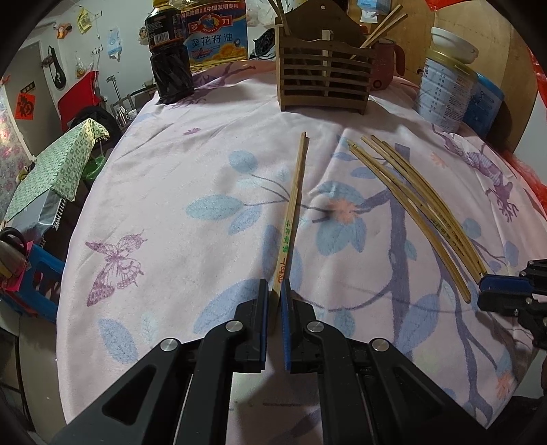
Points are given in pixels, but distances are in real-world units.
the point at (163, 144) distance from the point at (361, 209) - 25 centimetres
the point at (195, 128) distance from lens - 25 centimetres
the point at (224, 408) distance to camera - 4 centimetres
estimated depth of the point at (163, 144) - 23 centimetres
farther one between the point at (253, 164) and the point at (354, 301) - the point at (253, 164)
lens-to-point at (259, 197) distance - 17 centimetres
